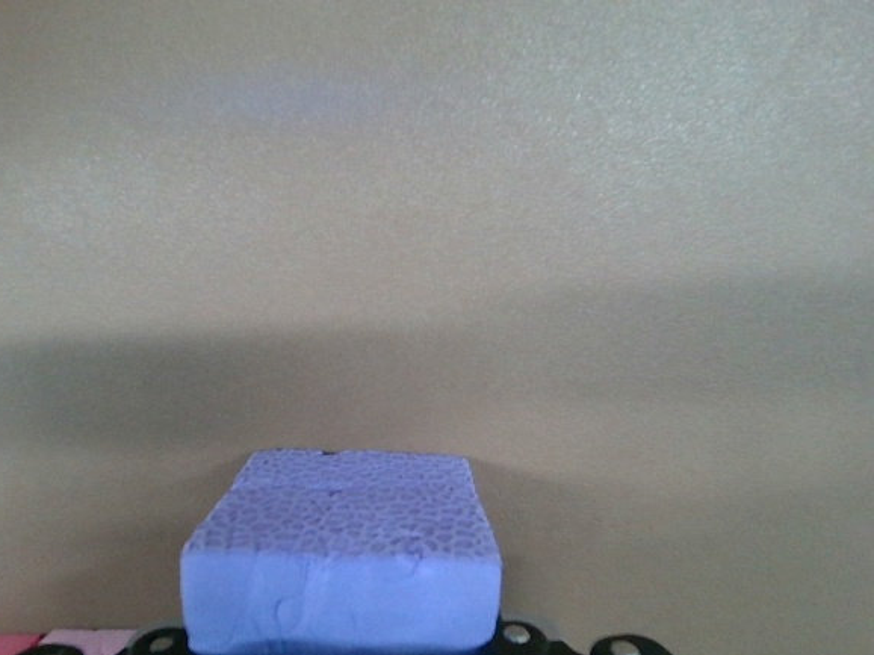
Quick check: width of the purple block @ [351, 548]? A rough figure will do.
=> 5 cm.
What's the camera's distance to the purple block @ [351, 548]? A rough figure will do.
=> 10 cm.
